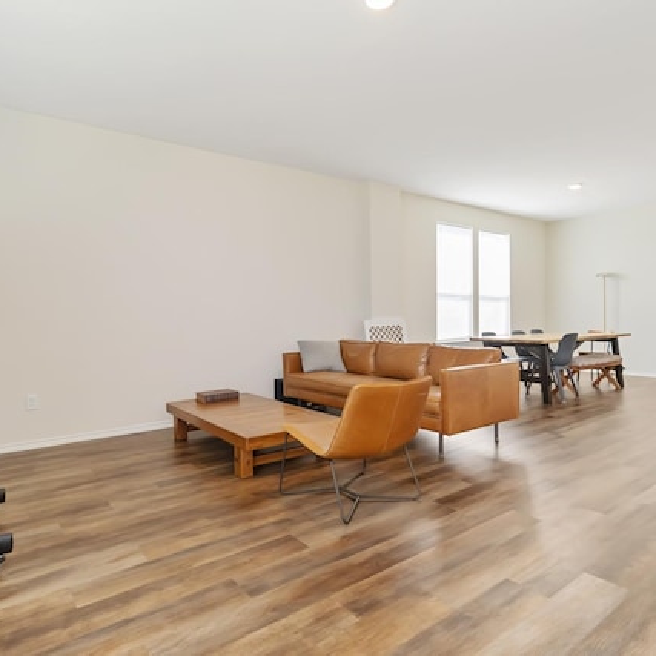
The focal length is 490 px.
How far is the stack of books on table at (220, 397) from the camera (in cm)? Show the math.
Edges: (195, 398), (239, 393)
True span: about 41.2 cm
Span in the image = sqrt((239 - 195)^2 + (398 - 393)^2) = 44 px
Distance from the camera = focal length * true span / span in the image = 490 * 41.2 / 44 = 458.8 cm
